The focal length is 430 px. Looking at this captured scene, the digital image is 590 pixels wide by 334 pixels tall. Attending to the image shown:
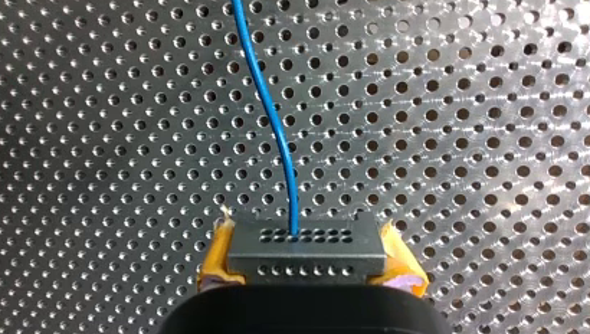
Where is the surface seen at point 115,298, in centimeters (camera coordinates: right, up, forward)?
(-15.7, -11.5, 38.1)

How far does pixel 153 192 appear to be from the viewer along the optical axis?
0.35 m

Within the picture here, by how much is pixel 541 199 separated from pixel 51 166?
38.2cm

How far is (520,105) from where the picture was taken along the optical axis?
0.942 feet

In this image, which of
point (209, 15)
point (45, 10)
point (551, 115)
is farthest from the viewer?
point (45, 10)

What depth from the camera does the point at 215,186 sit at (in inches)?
13.44

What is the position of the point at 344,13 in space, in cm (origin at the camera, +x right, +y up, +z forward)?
(3.4, 10.4, 29.8)

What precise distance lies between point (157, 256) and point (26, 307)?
149 mm

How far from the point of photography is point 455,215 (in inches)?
12.14

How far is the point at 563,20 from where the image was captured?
0.27 metres

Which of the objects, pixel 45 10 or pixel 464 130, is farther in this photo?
pixel 45 10

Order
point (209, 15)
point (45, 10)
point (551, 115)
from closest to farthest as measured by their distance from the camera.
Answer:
point (551, 115), point (209, 15), point (45, 10)

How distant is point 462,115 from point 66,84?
0.30 metres

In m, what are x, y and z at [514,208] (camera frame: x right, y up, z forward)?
(0.152, -0.028, 0.300)

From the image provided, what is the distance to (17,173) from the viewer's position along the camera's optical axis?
0.38 m

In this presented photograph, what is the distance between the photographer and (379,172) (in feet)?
1.03

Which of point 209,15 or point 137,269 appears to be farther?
point 137,269

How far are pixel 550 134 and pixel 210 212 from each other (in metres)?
0.25

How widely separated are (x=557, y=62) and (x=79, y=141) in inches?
14.02

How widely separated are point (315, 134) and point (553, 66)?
0.16 metres

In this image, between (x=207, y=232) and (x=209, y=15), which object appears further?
(x=207, y=232)

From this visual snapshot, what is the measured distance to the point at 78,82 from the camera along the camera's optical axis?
1.144ft

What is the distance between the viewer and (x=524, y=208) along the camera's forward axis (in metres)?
0.30
